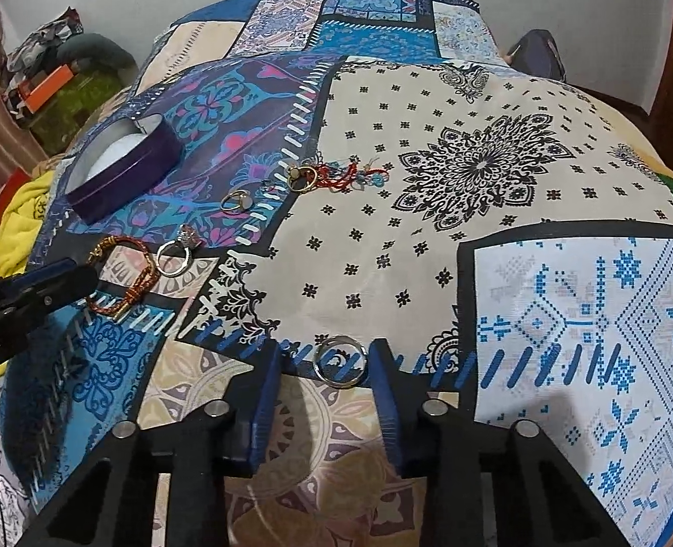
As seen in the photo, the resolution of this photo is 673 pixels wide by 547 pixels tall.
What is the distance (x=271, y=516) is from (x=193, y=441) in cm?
5.2

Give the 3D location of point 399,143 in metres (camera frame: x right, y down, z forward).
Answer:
(0.042, -0.085, 0.190)

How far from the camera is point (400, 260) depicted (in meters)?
0.134

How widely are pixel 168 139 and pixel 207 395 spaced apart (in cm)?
18.7

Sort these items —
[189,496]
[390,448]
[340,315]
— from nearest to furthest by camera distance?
[189,496] < [390,448] < [340,315]

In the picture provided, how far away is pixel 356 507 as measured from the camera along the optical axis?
0.287 ft

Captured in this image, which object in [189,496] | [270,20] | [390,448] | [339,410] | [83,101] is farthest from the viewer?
[83,101]

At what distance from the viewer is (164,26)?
1.017m

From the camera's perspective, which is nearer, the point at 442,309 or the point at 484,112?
the point at 442,309

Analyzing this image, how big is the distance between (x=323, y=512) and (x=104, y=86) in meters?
1.956

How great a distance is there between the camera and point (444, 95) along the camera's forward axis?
0.198m

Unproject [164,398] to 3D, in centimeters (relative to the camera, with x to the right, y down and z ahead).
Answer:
(-7.1, 5.2, 10.8)

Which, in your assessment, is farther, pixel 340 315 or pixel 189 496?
pixel 340 315

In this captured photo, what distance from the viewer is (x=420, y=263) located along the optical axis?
0.413 ft

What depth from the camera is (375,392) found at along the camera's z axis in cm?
9.9

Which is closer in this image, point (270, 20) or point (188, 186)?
point (188, 186)

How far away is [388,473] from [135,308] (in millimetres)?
145

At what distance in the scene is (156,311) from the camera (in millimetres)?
139

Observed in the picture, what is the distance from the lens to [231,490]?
9.0 cm

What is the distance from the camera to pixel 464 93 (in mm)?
199

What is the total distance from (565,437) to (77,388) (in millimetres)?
209

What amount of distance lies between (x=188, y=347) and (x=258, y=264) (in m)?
0.050

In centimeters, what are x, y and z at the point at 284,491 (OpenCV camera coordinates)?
(-1.8, 7.8, 9.1)
